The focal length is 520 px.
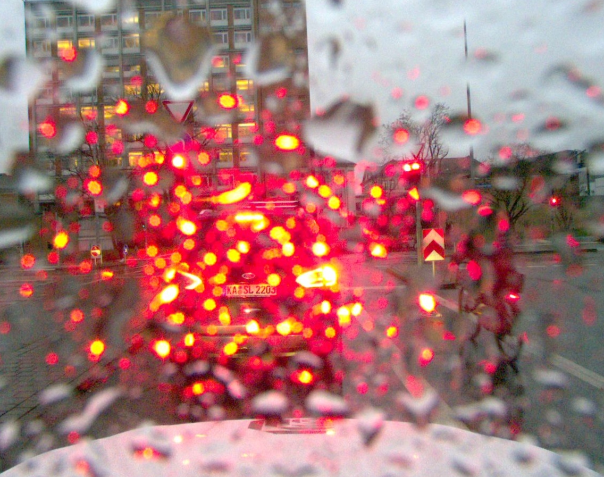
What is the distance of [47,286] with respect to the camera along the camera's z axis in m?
27.5

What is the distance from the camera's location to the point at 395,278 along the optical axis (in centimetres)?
1275

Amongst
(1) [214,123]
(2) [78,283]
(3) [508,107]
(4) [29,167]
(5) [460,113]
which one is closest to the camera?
(3) [508,107]

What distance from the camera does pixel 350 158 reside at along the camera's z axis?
15.9 metres

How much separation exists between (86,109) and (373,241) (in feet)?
24.7

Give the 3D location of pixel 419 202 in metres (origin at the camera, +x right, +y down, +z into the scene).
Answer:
(2.82, -0.87, 12.63)

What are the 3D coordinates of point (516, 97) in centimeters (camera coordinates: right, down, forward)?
(484, -316, 1183)

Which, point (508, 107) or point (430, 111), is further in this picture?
point (430, 111)

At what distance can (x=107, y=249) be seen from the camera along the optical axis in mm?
28706

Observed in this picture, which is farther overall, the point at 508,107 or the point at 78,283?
the point at 78,283

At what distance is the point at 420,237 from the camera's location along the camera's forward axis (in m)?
12.7

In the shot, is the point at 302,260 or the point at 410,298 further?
the point at 410,298

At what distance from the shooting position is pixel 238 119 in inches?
504

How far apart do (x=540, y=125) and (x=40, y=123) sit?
80406mm

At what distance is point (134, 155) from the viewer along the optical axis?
12394 mm

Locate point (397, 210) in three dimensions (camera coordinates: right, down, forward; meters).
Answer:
(2.32, -0.69, 12.70)

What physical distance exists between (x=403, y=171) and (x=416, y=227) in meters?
1.38

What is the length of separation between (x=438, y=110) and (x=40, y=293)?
74.3 feet

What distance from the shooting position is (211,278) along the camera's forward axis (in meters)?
4.81

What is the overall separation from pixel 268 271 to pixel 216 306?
0.58m

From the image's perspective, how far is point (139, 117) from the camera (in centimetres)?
1231

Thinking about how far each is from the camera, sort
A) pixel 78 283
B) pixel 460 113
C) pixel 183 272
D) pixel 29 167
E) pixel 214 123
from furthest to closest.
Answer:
pixel 29 167
pixel 78 283
pixel 460 113
pixel 214 123
pixel 183 272

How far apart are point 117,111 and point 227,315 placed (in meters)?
9.03
